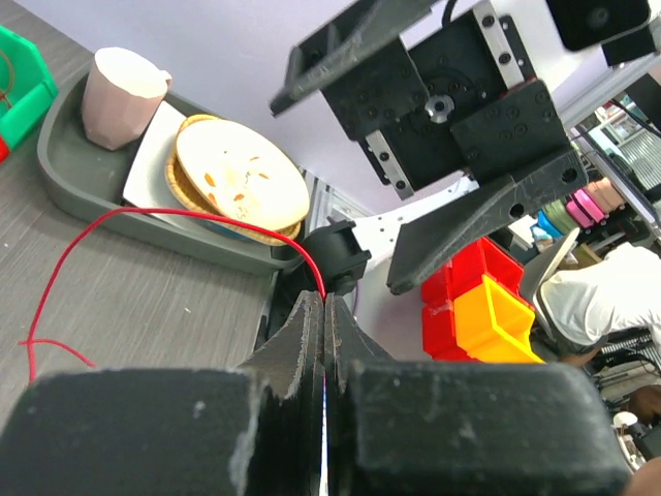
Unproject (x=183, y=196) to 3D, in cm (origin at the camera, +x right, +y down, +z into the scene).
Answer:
(-17.8, -6.4, 48.7)

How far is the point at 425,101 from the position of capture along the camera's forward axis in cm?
21.4

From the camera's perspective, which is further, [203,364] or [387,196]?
[387,196]

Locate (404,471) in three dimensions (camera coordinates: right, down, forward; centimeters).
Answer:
(0.5, 1.6, 2.9)

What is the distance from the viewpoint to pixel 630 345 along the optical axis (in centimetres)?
262.6

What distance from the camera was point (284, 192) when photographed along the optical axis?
23.74 inches

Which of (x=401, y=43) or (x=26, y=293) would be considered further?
(x=26, y=293)

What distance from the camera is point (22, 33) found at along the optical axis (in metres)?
0.565

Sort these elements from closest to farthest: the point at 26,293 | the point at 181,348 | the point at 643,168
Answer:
the point at 26,293 → the point at 181,348 → the point at 643,168

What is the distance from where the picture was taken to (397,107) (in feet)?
0.715

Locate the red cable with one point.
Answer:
[155, 212]

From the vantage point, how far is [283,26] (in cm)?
63.5

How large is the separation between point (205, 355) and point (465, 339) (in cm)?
41.6

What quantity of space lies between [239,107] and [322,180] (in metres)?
0.215

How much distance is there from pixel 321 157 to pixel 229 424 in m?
0.794

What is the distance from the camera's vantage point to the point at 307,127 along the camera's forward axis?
0.757 m

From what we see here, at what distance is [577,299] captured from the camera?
2310 millimetres

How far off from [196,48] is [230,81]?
0.072 meters
